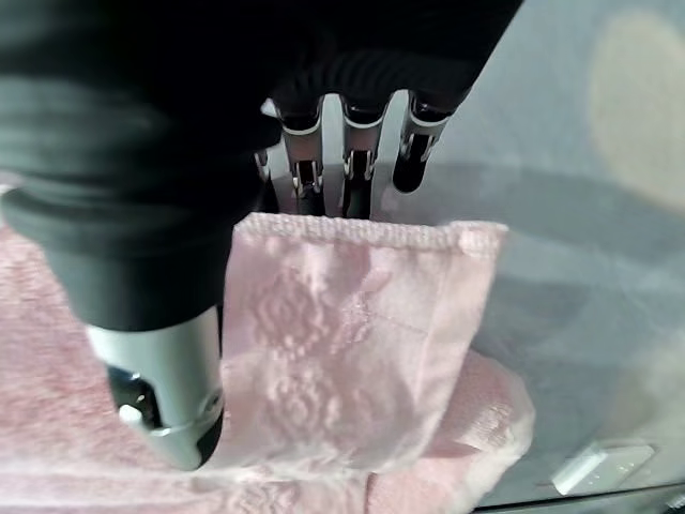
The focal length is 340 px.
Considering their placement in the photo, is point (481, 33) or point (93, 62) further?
point (481, 33)

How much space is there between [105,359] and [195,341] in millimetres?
19

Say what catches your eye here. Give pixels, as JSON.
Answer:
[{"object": "towel", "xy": [353, 353]}]

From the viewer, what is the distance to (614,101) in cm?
18.3

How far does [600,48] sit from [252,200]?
0.673 feet

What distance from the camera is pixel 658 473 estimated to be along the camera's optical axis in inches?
20.73

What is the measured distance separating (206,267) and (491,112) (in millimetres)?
176

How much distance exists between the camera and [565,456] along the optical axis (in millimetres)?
432

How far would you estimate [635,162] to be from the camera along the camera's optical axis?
0.207 meters

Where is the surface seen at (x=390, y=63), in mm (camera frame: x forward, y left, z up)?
(78, -15, 48)

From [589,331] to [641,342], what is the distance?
0.071 meters

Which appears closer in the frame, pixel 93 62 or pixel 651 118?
pixel 93 62

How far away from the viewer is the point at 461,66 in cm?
8.5

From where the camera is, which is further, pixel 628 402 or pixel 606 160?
pixel 628 402

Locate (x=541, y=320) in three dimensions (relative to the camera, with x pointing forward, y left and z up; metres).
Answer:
(0.275, -0.174, -0.038)

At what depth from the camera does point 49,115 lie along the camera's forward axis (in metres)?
0.046

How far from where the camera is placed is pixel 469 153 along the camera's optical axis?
18.7 centimetres

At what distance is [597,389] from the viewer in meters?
0.351
